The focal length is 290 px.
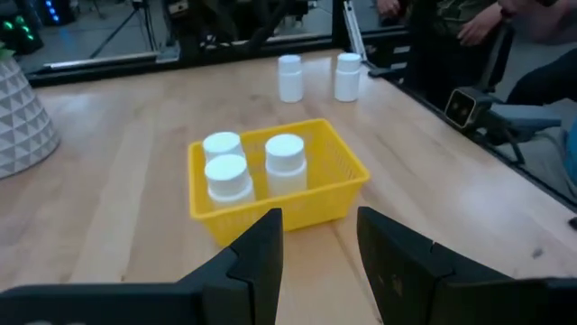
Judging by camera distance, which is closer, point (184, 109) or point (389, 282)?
point (389, 282)

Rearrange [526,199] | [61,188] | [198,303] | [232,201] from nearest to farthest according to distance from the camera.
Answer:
[198,303] → [232,201] → [526,199] → [61,188]

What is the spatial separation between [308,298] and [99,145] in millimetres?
364

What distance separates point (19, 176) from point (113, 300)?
1.485ft

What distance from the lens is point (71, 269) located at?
0.251 m

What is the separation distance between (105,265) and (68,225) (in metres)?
0.078

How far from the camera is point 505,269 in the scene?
0.233m

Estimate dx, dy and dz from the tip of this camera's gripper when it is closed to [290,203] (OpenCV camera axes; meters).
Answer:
(-0.010, 0.012, 0.129)

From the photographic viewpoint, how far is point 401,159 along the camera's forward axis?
0.353 m

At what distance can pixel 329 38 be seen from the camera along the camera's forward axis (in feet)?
2.407

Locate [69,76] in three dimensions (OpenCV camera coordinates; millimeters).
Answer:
(-466, -189, 609)

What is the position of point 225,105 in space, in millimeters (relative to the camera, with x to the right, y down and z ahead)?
(-110, -103, 493)

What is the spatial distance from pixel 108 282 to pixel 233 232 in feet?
0.363

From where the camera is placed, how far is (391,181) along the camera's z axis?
0.321 m

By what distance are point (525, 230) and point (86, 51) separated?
10.991 feet

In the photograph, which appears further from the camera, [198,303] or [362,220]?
[362,220]

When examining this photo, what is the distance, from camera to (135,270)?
0.813 ft

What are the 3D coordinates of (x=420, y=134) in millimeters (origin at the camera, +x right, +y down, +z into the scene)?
(176, -43, 396)

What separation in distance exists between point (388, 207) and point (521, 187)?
0.149 m

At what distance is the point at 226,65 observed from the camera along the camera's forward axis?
25.92 inches

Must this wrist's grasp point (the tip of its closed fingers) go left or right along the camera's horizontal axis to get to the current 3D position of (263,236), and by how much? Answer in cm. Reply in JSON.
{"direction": "left", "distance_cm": 1.8}

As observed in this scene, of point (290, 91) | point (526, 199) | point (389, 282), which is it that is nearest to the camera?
point (389, 282)

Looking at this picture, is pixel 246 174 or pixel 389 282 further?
pixel 246 174

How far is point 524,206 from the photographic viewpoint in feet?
0.935

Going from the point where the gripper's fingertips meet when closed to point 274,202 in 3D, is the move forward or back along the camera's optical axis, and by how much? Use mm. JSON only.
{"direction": "forward", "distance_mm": 122}

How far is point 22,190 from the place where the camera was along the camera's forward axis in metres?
0.337

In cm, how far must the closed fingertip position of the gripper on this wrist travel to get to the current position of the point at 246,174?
14.1
